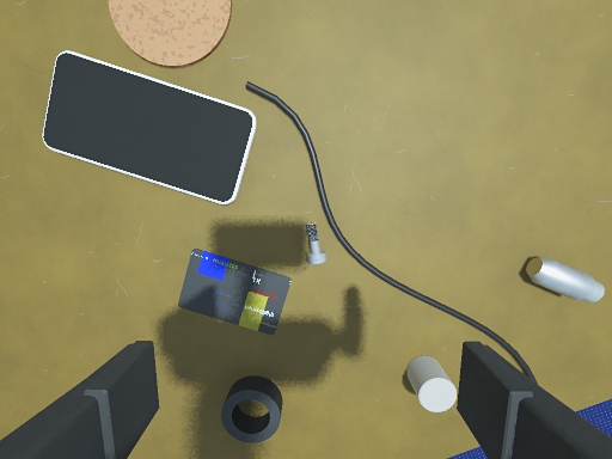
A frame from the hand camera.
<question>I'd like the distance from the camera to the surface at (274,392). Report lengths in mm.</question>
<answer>266</answer>
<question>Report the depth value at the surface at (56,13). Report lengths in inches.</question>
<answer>9.2</answer>
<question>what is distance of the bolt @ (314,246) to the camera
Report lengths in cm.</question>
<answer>24.4</answer>
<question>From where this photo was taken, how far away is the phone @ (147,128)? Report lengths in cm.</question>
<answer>23.6</answer>
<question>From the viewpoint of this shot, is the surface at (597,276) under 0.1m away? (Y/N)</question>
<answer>N.</answer>
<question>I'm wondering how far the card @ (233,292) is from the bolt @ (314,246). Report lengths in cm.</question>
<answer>8.0</answer>
